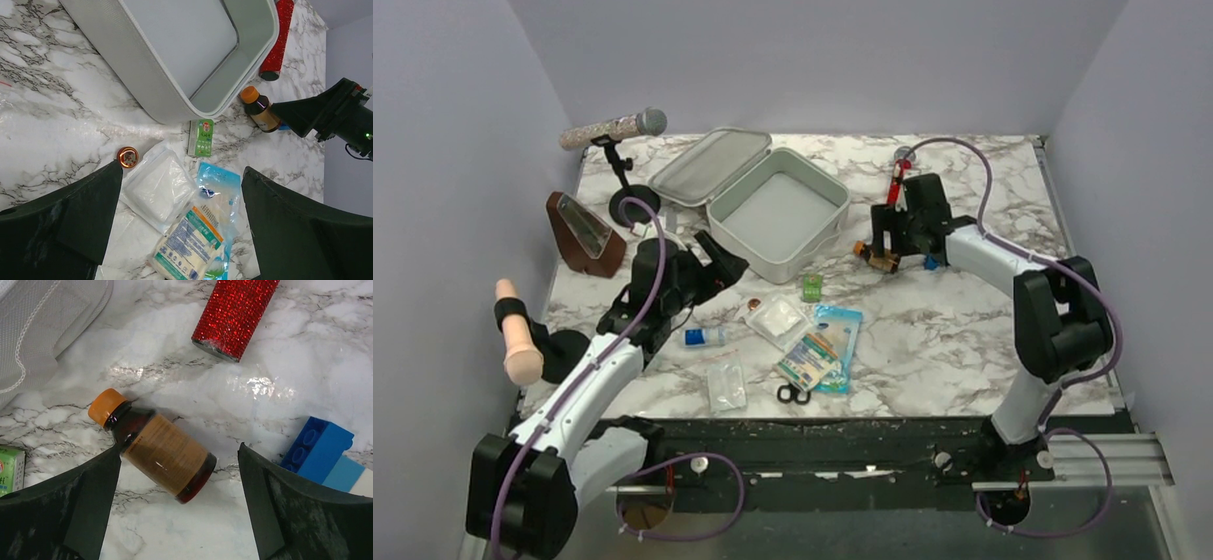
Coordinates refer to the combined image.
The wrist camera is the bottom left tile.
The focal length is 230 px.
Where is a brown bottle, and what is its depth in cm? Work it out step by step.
Position in the image: (163, 452)
Edges: (96, 398), (204, 484)
Size in pixels = √((204 − 96)² + (484 − 398)²) = 138 px
True size ≈ 9.9 cm
Distance = focal length × true size ÷ size in pixels = 230 × 9.9 ÷ 138 = 16.5 cm
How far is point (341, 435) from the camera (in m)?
0.155
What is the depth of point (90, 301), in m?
0.165
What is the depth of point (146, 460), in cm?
15.7
